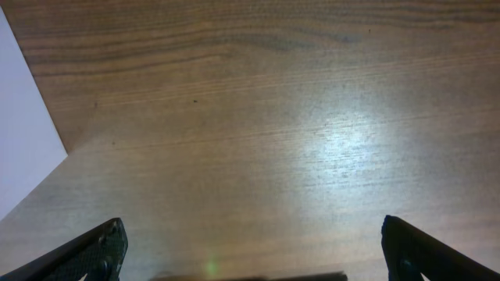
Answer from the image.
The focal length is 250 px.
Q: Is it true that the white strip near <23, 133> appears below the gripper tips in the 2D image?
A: No.
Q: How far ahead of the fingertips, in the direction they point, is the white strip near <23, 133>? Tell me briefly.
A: 10.1 cm ahead.
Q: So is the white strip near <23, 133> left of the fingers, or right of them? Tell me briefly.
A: Going by the photo, left.
